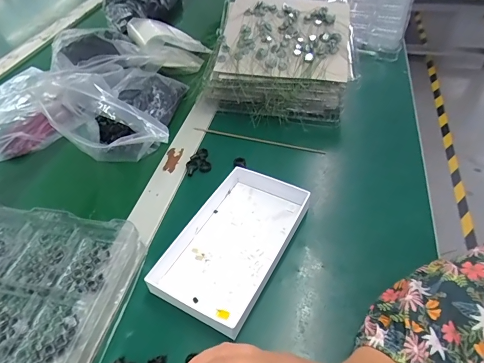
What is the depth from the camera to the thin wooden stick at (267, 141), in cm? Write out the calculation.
Edges: (193, 128), (325, 153)
Real size across the view ≈ 19.2 cm
Apparent size = √((325 - 193)² + (153 - 128)²) = 134 px
Focal length ≈ 350 px
Distance from the camera = focal length · real size / apparent size = 350 · 19.2 / 134 = 50.1 cm
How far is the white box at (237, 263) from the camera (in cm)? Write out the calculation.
Edges: (266, 175), (188, 314)
Real size across the view ≈ 17.1 cm
Apparent size = √((266 - 188)² + (314 - 175)²) = 159 px
Distance from the camera = focal length · real size / apparent size = 350 · 17.1 / 159 = 37.6 cm
